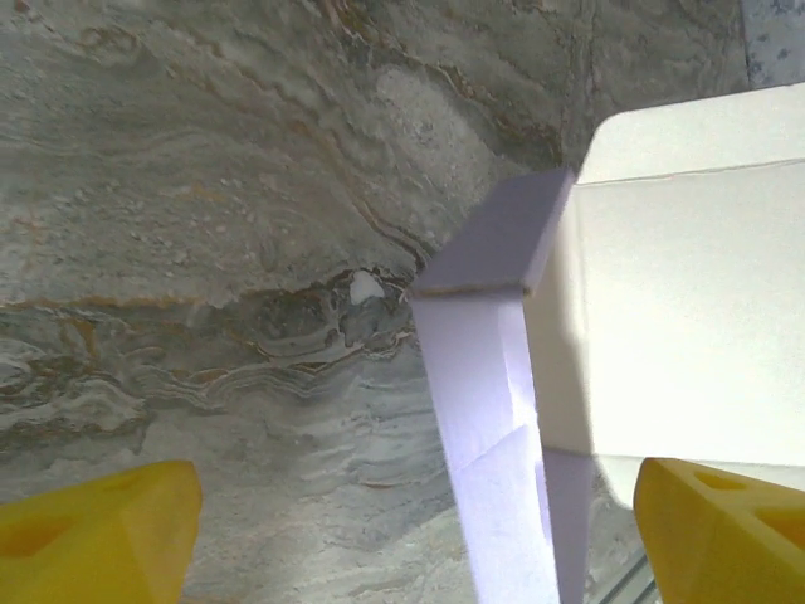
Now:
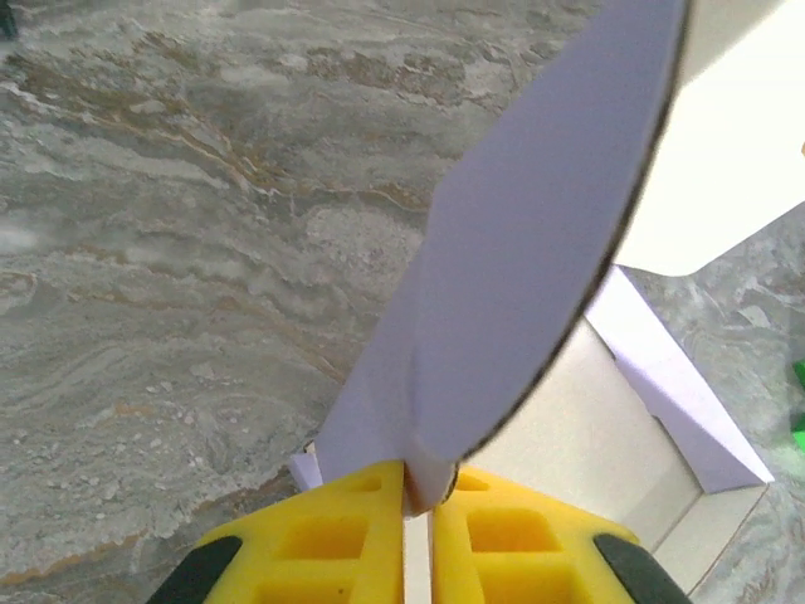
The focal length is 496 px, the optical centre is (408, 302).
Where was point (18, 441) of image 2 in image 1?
[110, 188]
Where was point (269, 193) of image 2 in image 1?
[354, 36]
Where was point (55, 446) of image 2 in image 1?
[140, 204]
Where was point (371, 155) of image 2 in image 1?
[446, 33]
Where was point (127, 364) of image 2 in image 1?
[208, 152]
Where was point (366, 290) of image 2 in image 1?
[411, 157]
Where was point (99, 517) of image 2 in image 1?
[169, 275]
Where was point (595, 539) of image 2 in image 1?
on the gripper
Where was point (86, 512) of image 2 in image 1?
[158, 267]
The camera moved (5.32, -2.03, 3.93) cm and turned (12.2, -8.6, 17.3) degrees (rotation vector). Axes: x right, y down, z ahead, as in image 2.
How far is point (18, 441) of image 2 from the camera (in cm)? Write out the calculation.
Same point in image 1: (110, 188)
Lens distortion: small
With the camera's turn undone = (110, 188) rotated by (-12.2, 8.6, -17.3) degrees = (201, 373)
Parallax in x = 201 - 18 = 183 px
Pixels from centre = 201 - 408 = -207 px
Depth = (focal length × move right - pixels from centre × move ahead) / parallax = (496 × 5.32 - (-207) × 3.93) / 183 = (2638.72 - (-813.51)) / 183 = 3452.23 / 183 = 18.9 cm
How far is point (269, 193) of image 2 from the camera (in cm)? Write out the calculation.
Same point in image 1: (354, 36)
Lens distortion: small
With the camera's turn undone = (354, 36) rotated by (-12.2, 8.6, -17.3) degrees = (375, 175)
Parallax in x = 375 - 269 = 106 px
Pixels from centre = 375 - 408 = -33 px
Depth = (focal length × move right - pixels from centre × move ahead) / parallax = (496 × 5.32 - (-33) × 3.93) / 106 = (2638.72 - (-129.69)) / 106 = 2768.41 / 106 = 26.1 cm
